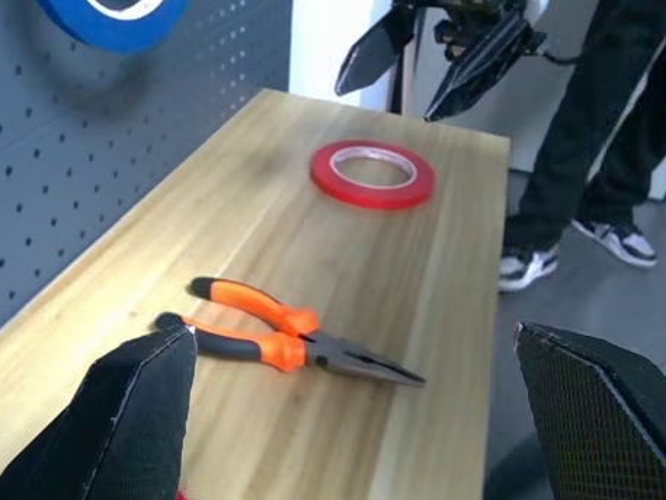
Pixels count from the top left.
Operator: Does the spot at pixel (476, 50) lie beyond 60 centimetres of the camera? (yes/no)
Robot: No
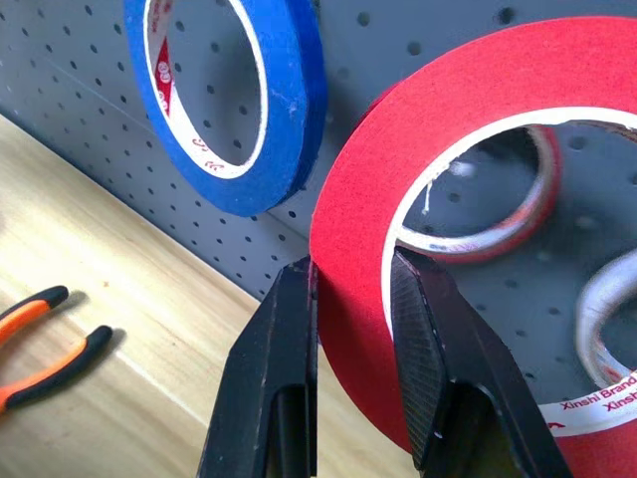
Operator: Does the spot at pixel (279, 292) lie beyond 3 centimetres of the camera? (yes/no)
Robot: Yes
